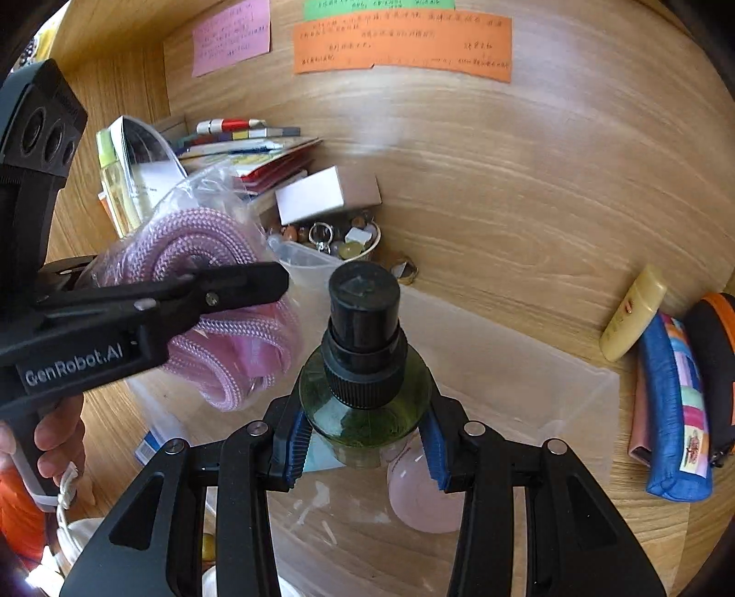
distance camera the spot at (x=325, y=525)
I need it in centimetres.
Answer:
13.2
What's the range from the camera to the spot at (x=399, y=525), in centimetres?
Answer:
13.1
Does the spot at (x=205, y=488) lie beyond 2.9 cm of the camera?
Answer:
yes
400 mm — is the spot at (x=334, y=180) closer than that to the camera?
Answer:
yes
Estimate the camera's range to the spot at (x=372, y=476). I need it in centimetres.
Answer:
15.6
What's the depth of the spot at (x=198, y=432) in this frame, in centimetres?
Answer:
17.2
